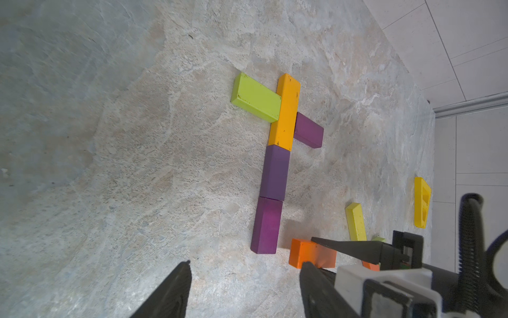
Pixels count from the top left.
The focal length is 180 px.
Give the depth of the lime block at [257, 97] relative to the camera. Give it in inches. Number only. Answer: 7.8
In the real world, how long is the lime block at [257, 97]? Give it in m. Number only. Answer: 0.062
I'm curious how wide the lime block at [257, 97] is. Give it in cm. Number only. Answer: 3.4
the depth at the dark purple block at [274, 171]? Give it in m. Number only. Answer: 0.211
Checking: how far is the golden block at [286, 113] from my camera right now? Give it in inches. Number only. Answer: 8.8
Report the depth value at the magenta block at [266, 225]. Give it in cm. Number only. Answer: 20.1
